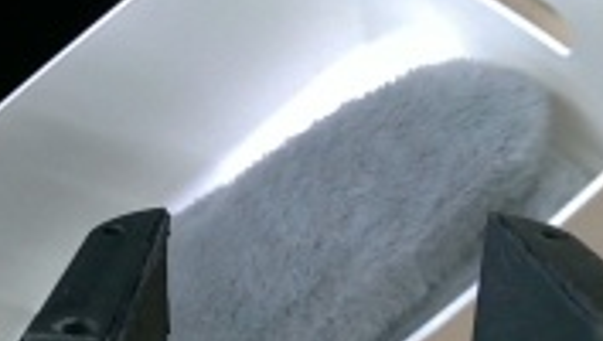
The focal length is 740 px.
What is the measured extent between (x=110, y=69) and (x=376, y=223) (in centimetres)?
14.7

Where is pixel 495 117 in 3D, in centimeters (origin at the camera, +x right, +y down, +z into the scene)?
(5.9, -1.6, 23.3)

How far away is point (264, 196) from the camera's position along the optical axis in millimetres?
248

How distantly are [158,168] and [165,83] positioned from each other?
4.5cm

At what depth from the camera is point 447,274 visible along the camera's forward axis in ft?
0.72

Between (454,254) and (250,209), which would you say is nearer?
(454,254)

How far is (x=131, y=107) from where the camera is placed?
326mm

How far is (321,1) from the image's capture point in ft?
1.10

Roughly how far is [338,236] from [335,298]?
0.02 metres

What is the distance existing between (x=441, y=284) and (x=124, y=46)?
17.0 centimetres

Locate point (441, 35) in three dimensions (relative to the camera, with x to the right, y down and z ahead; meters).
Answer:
(0.058, -0.056, 0.318)

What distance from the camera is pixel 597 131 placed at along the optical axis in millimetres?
246

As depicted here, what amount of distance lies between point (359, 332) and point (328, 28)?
0.17m

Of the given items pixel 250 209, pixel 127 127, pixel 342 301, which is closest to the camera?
pixel 342 301

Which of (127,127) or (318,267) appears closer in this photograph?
(318,267)

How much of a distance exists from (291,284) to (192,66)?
0.459 ft

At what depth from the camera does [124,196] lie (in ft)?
1.15

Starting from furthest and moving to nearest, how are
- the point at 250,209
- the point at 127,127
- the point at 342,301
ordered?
the point at 127,127
the point at 250,209
the point at 342,301

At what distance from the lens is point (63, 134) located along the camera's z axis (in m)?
0.32

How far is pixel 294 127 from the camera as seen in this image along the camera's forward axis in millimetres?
358

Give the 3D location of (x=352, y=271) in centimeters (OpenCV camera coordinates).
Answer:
(1.5, 3.0, 22.2)

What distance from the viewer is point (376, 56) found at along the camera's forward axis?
354 millimetres
